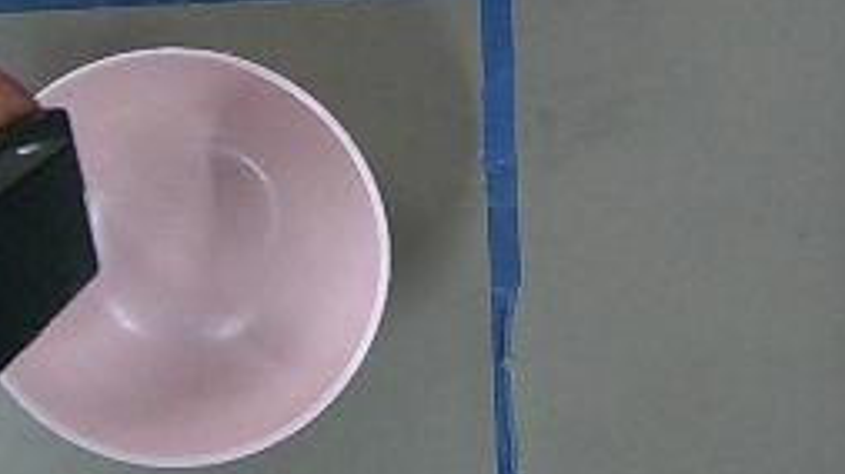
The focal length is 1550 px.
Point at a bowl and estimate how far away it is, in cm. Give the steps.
Location: (225, 322)
Opposite edges: (178, 466), (232, 59)
Size in the image = √((232 - 178)² + (466 - 59)²) = 411 px
Physical size ≈ 11.9 cm
Depth = focal length × physical size / size in the image = 1550 × 11.9 / 411 = 44.9 cm
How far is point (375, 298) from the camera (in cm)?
44.4
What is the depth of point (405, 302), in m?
0.50
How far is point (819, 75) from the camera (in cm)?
49.9
